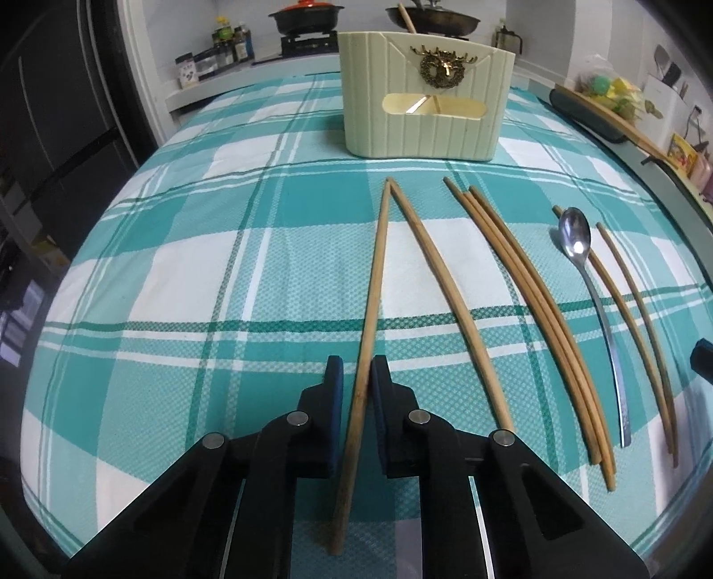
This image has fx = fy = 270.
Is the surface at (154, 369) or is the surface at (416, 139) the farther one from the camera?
the surface at (416, 139)

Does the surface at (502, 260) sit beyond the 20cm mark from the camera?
no

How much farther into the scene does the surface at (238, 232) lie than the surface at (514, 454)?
12.6cm

